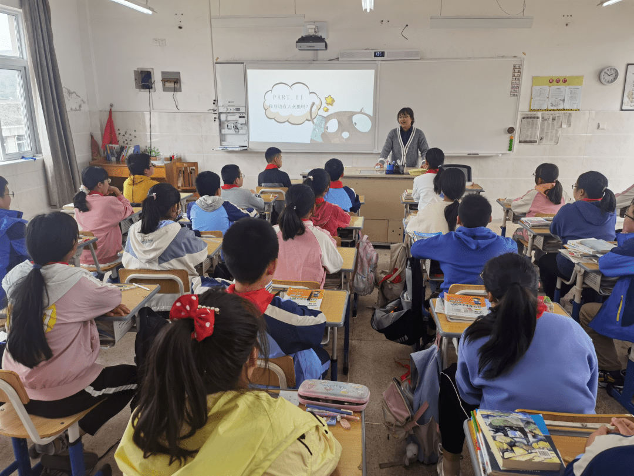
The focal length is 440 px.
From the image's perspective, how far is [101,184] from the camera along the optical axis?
3.80 m

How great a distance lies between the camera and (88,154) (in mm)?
6793

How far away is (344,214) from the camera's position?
3.55 m

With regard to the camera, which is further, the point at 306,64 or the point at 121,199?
the point at 306,64

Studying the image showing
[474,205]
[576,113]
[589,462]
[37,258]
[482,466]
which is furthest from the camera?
[576,113]

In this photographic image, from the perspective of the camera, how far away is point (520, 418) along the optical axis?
121 cm

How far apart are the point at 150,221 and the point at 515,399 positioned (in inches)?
80.2

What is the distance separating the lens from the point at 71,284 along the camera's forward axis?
67.1 inches

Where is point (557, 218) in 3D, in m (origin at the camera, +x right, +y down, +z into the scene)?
(1.81, -0.14, 3.34)

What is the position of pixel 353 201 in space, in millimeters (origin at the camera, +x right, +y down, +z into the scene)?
(372, -372, 4508)

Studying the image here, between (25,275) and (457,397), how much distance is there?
168 cm

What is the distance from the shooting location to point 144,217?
2.54 metres

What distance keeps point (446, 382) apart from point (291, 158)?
18.0 ft

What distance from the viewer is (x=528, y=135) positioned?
6344 millimetres

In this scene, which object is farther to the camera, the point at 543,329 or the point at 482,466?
the point at 543,329

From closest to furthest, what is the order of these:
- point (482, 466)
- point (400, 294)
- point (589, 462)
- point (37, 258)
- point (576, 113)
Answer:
1. point (589, 462)
2. point (482, 466)
3. point (37, 258)
4. point (400, 294)
5. point (576, 113)

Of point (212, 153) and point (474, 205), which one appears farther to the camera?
point (212, 153)

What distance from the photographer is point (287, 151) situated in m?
6.82

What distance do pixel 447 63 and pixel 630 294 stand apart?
466cm

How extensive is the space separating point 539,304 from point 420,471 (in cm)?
102

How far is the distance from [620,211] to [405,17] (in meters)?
3.69

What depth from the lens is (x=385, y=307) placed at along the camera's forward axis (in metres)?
3.06

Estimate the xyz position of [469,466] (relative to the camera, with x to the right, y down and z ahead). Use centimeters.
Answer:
(71, 106, 205)
